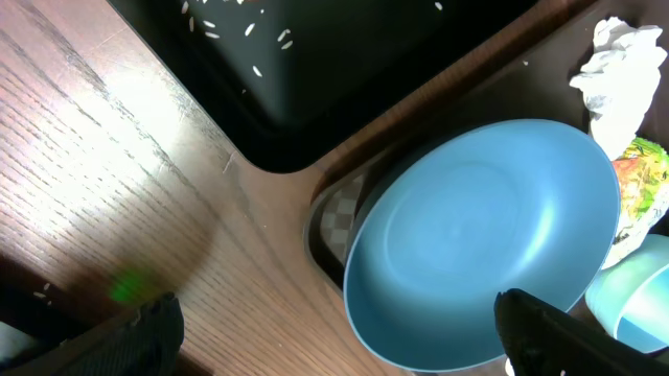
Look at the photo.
Identify whether the light-blue bowl at (491, 220) is left or right of the gripper in the image. right
How far must the arm move sideways so the gripper is aligned with the black tray at (374, 46)? Report lengths in cm. Round it. right 2 centimetres
Up-down offset from the TCP line to the black tray at (374, 46), per the wrist camera? Report lengths in cm. Round it. up 6 centimetres
Would moving the gripper 30 centimetres in its pointing direction leave it still before the light-blue bowl at (491, 220)? True or false? false
The black tray at (374, 46) is how far from the camera? Report lengths in cm. Round it. 20 centimetres
